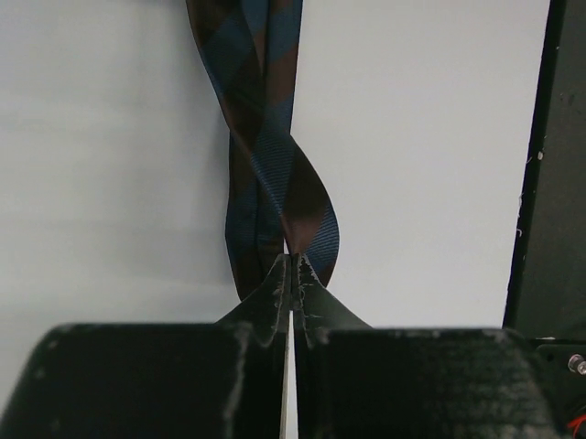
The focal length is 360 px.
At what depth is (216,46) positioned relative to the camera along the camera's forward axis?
195 millimetres

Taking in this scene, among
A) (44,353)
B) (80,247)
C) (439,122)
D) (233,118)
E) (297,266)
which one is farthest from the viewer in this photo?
(439,122)

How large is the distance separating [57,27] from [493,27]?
0.266m

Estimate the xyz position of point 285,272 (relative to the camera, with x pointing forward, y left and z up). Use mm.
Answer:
(122, 4, -17)

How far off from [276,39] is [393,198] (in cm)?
12.1

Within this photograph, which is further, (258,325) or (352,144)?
(352,144)

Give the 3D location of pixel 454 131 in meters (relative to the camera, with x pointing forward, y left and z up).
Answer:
(0.237, -0.105, 0.061)

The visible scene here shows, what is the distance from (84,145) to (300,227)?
0.454 ft

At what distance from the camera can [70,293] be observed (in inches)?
8.18

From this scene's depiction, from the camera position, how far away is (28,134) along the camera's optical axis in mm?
196

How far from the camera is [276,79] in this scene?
0.210m

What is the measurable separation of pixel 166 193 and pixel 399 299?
0.165 meters

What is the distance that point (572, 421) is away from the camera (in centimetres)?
27.2

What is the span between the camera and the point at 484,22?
0.766ft

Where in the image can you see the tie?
(265, 155)

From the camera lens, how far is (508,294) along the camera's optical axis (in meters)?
0.253

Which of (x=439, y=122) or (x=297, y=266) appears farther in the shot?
(x=439, y=122)

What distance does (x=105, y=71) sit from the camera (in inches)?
7.86
